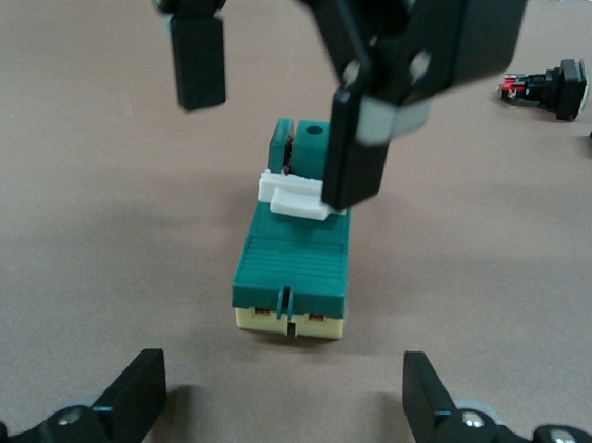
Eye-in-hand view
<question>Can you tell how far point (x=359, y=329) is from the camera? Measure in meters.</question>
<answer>0.17m.</answer>
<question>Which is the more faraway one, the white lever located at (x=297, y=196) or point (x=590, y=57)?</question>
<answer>Point (x=590, y=57).</answer>
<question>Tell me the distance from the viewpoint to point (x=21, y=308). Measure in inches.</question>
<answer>7in.</answer>
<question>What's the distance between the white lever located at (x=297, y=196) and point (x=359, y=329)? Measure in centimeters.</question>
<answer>6cm.</answer>
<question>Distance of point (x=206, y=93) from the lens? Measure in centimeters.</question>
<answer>19cm.</answer>
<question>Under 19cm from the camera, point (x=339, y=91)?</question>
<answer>Yes.</answer>
